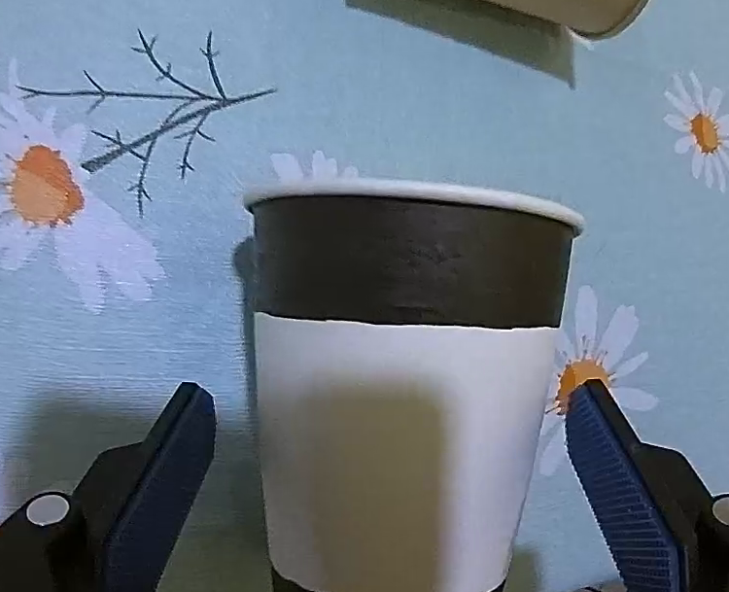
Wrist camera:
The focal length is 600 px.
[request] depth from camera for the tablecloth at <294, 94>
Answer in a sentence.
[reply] The distance from the camera to the tablecloth at <294, 94> comes out to 166 millimetres.
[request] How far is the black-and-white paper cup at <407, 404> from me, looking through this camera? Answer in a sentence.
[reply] The black-and-white paper cup at <407, 404> is at a depth of 103 millimetres.
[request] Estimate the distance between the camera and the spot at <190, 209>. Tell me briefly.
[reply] The spot at <190, 209> sits 153 millimetres from the camera.
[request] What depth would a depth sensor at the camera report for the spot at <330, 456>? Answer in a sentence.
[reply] Measured from the camera, the spot at <330, 456> is 108 millimetres away.
